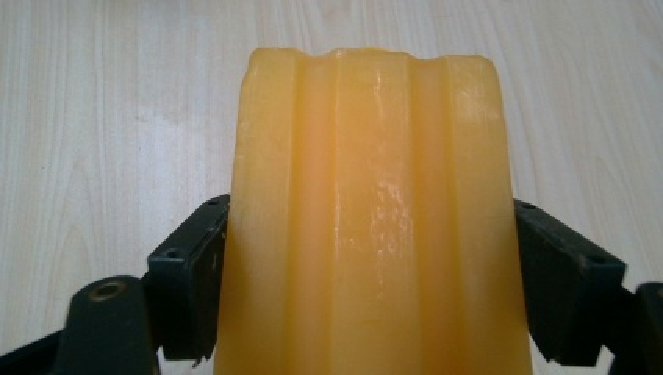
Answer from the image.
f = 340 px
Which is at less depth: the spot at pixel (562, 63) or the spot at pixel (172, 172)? the spot at pixel (172, 172)
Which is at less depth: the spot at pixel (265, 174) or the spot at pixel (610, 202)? the spot at pixel (265, 174)
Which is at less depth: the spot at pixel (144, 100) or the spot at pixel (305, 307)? the spot at pixel (305, 307)
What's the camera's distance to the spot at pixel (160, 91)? approx. 23.2 cm
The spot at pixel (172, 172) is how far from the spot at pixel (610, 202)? approx. 30.3 cm
